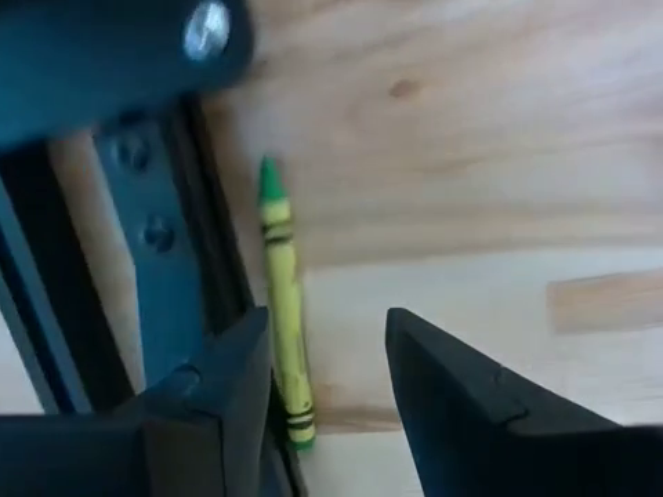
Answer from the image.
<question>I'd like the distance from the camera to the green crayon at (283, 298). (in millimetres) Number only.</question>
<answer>132</answer>
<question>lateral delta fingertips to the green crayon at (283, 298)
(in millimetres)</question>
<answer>13 left</answer>
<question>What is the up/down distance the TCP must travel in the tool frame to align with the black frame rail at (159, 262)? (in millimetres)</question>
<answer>15 up</answer>
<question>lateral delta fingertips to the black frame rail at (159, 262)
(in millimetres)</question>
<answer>43 left</answer>
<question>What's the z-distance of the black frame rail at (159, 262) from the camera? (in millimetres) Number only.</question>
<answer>110</answer>
